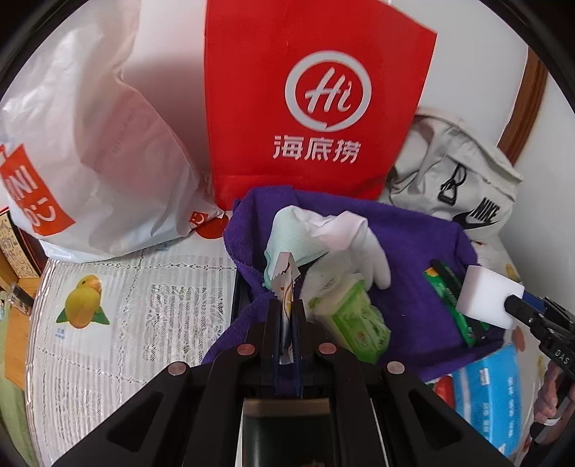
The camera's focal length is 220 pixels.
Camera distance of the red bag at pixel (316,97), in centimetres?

It's about 16.7 centimetres away.

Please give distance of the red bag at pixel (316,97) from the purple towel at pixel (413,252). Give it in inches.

Approximately 9.0 inches.

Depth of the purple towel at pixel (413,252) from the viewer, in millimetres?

267 millimetres, roughly.

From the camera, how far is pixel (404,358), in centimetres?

Maybe 17.7 centimetres.

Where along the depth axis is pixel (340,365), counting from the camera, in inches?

It's about 2.7 inches away.

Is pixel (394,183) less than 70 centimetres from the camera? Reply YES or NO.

YES

